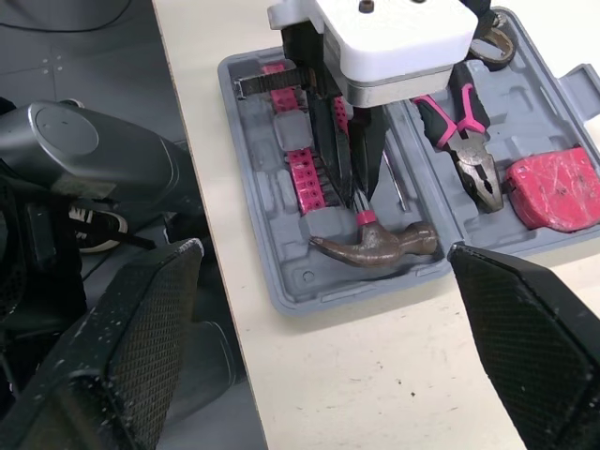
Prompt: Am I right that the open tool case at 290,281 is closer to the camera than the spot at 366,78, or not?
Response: no

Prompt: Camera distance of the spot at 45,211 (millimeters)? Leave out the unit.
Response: 274

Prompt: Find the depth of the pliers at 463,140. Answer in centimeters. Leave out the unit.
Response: 25.6

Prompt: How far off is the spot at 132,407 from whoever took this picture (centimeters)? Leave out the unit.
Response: 6.1

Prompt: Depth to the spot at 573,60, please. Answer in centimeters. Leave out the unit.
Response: 30.5

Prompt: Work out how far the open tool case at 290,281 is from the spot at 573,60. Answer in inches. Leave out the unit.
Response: 12.0

